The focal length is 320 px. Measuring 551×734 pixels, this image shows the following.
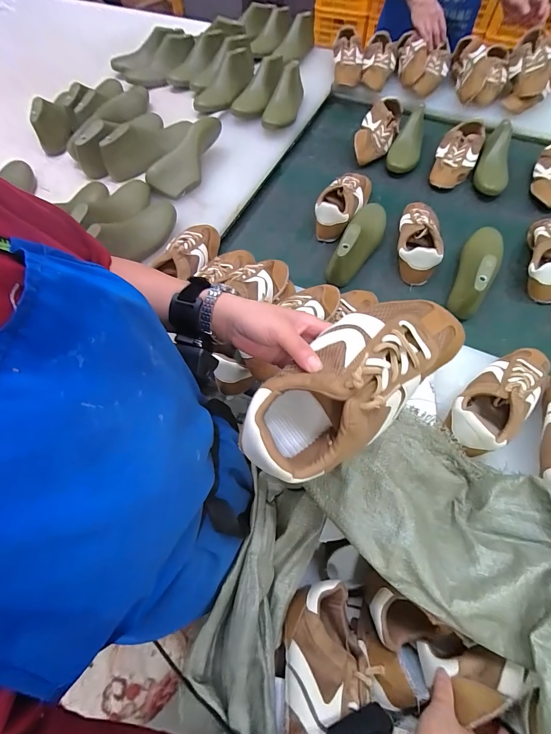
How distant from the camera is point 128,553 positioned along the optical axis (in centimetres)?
18.5

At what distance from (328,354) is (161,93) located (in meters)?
1.156

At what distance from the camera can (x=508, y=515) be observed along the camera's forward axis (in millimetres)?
408

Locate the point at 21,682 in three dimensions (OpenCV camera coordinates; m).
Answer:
(-0.109, 0.136, 0.138)

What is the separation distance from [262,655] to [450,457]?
340mm

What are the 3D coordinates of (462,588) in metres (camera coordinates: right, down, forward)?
(0.208, 0.245, 0.357)

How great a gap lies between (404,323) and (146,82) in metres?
1.212

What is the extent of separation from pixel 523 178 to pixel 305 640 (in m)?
1.204

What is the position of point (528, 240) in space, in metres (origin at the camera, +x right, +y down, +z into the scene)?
(0.631, -0.316, 0.802)

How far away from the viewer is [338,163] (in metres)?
0.941

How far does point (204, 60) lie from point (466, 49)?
0.797m

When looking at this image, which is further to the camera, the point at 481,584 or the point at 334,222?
the point at 334,222

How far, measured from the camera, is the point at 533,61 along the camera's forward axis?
0.938 metres

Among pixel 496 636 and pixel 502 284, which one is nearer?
pixel 496 636

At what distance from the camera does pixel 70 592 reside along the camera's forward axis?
15.5cm

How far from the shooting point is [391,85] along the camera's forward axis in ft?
3.401

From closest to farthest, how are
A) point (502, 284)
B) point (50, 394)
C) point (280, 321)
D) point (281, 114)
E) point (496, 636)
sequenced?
1. point (50, 394)
2. point (280, 321)
3. point (496, 636)
4. point (502, 284)
5. point (281, 114)

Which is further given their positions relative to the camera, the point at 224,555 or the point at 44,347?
the point at 224,555

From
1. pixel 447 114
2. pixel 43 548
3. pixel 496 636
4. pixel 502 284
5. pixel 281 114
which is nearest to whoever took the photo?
pixel 43 548

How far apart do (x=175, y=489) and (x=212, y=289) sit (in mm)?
202

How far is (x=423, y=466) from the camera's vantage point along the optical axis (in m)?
0.410

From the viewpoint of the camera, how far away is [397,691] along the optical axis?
40.6cm

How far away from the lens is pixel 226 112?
0.926 meters
